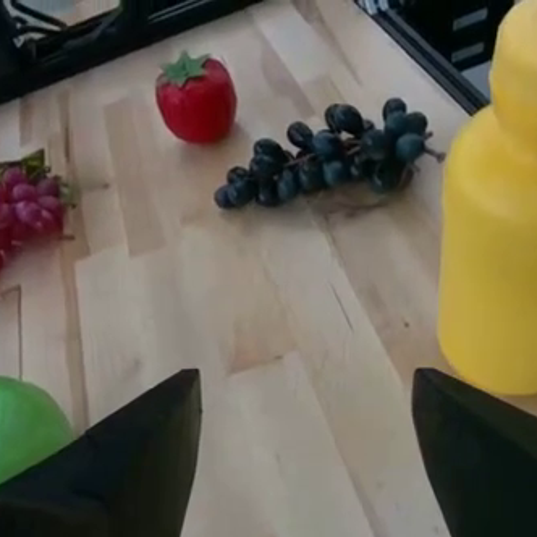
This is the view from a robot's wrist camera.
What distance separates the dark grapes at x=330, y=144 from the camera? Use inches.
14.0in.
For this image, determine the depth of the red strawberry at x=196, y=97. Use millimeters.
399mm.
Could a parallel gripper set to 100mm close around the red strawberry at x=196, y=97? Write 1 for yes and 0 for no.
1
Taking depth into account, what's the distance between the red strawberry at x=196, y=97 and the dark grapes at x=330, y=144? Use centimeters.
11.7cm.
